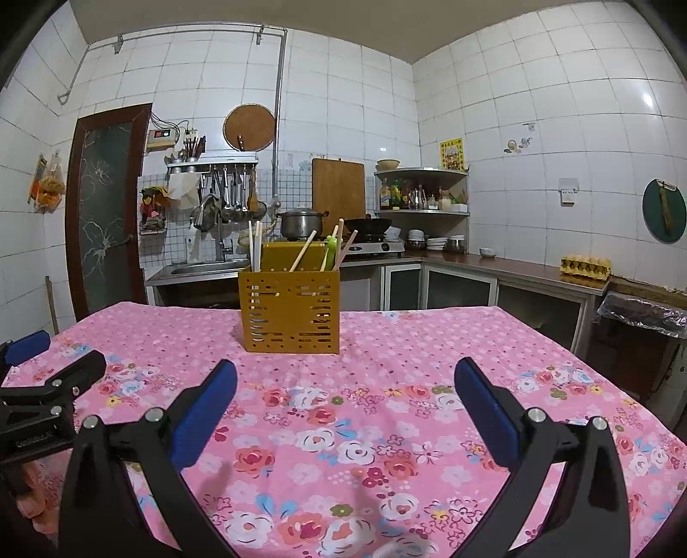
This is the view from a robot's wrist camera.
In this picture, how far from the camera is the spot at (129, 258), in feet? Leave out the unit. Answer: 4.2
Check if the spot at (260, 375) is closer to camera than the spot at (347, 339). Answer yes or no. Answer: yes
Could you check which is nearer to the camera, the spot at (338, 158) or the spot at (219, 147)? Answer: spot at (219, 147)
